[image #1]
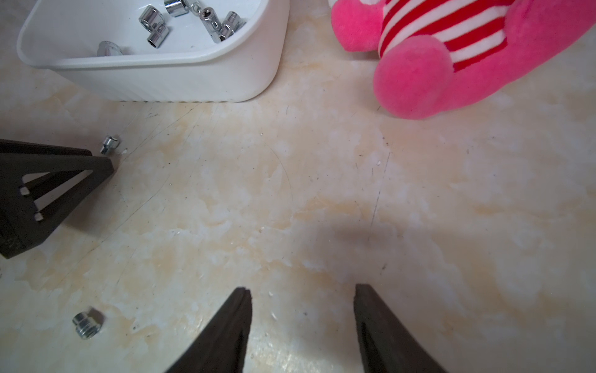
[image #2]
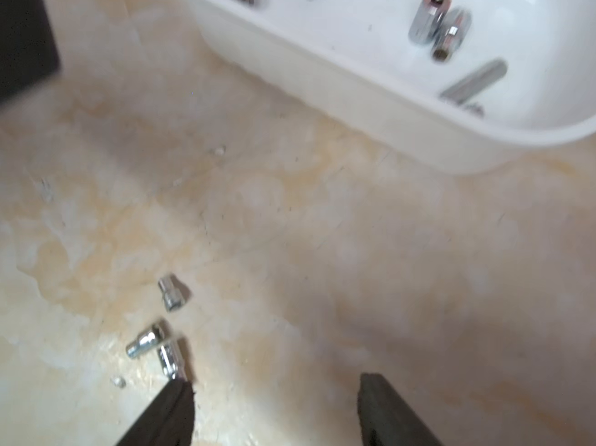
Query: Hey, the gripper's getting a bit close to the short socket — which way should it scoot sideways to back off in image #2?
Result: left
